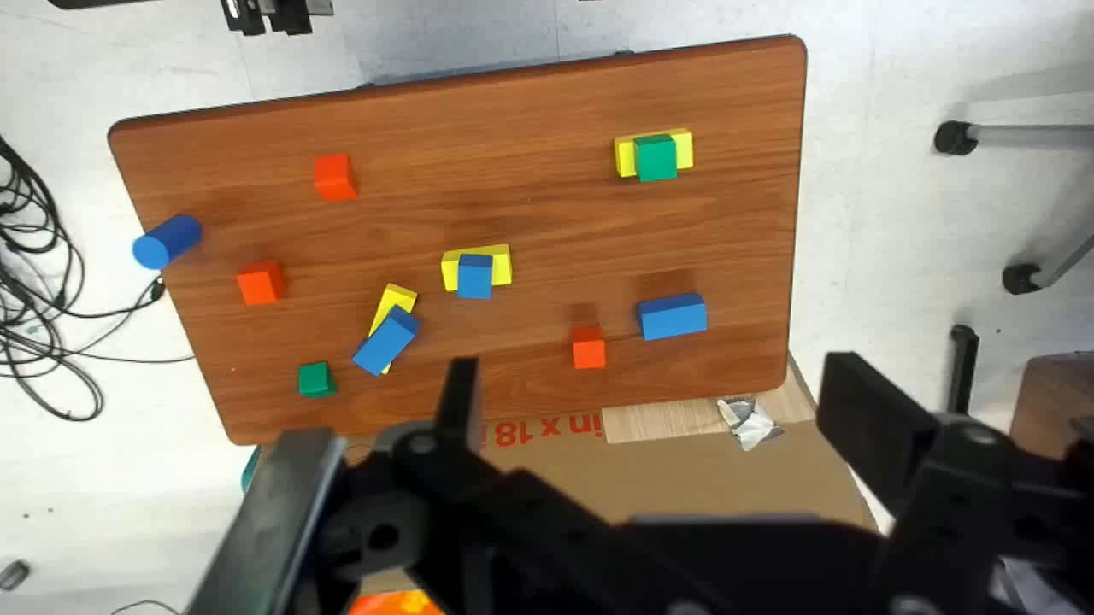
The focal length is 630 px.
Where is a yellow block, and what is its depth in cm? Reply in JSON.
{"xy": [681, 135], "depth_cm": 49.5}
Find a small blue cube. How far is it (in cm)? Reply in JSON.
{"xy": [476, 263], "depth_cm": 52.1}
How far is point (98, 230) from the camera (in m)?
1.237
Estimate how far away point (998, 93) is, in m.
1.158
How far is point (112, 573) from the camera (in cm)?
158.4
